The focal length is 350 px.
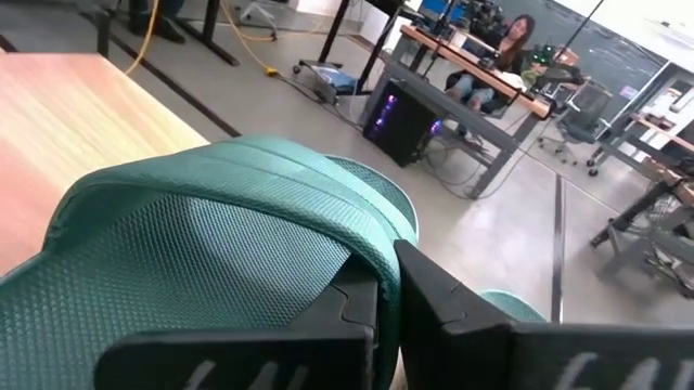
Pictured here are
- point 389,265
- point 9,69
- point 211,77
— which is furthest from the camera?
point 211,77

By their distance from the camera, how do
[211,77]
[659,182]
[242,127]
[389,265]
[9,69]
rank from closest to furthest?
[389,265] < [9,69] < [242,127] < [211,77] < [659,182]

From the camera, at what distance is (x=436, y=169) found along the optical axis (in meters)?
2.935

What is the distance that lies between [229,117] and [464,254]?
172.3cm

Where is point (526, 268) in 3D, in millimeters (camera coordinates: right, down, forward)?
(1199, 507, 2445)

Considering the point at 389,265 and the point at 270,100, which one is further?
the point at 270,100

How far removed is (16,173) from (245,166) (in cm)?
13.3

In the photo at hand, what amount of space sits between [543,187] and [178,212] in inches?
170.71

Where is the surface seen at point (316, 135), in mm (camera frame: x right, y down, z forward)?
(-278, -429, 2528)

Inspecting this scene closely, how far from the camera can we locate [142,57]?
88.80 inches

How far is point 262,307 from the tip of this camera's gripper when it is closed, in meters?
0.048

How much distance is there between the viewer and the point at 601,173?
4.950 meters

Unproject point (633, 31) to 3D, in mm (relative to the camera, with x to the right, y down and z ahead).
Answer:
(3636, -2137, 4537)

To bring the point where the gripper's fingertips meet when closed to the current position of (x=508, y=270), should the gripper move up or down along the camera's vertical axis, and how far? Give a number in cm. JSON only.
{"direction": "down", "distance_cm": 47.6}

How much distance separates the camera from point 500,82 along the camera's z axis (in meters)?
2.521

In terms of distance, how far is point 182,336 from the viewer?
35 millimetres

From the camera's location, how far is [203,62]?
8.478 feet

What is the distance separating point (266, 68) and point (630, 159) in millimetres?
5092

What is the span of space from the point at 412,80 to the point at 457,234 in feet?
4.034

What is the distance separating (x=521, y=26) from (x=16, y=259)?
3.337m

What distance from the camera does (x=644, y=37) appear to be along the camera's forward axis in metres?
4.516

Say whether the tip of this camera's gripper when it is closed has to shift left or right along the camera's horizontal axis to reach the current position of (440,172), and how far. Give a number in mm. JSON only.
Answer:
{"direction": "right", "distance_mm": 702}

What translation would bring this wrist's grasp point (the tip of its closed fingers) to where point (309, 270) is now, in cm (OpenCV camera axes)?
(-2.7, 0.9, 2.0)

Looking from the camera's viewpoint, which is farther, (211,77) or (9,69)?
(211,77)

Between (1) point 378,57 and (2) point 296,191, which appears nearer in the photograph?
(2) point 296,191

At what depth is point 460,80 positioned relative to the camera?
2788 millimetres

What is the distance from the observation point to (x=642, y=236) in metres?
2.728
